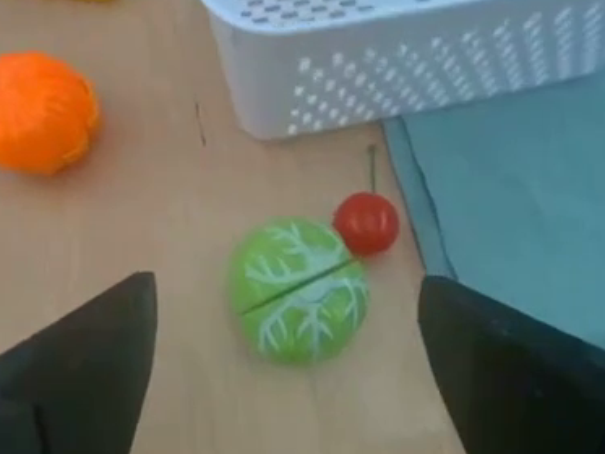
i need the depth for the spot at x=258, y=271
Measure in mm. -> about 176 millimeters
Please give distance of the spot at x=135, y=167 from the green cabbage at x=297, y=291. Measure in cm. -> about 10.0 centimeters
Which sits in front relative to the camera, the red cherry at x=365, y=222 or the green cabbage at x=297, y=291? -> the green cabbage
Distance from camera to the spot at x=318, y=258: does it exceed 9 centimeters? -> yes
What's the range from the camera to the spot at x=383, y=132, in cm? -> about 23.8 centimeters
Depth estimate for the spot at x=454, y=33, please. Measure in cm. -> about 17.4 centimeters
